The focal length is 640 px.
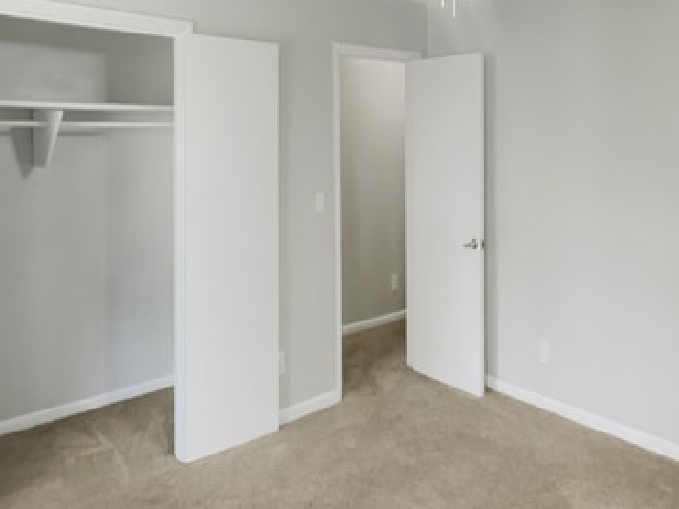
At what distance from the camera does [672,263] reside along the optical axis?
2.89 metres

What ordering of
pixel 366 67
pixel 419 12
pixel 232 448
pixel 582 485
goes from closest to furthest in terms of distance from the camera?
pixel 582 485 < pixel 232 448 < pixel 419 12 < pixel 366 67

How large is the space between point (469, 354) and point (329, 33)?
6.80 feet

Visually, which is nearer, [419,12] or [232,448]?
[232,448]

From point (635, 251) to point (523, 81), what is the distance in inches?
46.1

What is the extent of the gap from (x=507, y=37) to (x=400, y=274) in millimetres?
2640

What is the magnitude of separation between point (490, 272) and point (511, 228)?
33cm

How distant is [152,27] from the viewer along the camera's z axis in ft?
10.1

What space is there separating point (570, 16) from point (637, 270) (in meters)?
1.39

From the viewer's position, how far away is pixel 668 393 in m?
2.98

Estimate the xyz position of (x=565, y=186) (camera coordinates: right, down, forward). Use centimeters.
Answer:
(123, -37, 335)

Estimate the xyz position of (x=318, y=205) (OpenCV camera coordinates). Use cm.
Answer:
(-10, -28, 374)

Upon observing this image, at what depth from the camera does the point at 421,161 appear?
160 inches

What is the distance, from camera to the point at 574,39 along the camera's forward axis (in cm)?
321

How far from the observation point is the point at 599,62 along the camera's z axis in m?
3.11

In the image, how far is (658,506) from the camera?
102 inches

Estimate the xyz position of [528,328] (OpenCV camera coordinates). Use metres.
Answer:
(1.12, 0.43, 3.68)

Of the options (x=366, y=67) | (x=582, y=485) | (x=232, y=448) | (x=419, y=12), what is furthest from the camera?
(x=366, y=67)

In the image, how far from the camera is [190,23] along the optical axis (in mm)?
3180

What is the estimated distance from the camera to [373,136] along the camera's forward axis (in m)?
5.44

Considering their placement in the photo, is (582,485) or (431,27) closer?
(582,485)

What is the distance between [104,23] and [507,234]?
234cm

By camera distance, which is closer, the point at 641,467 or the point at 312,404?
the point at 641,467
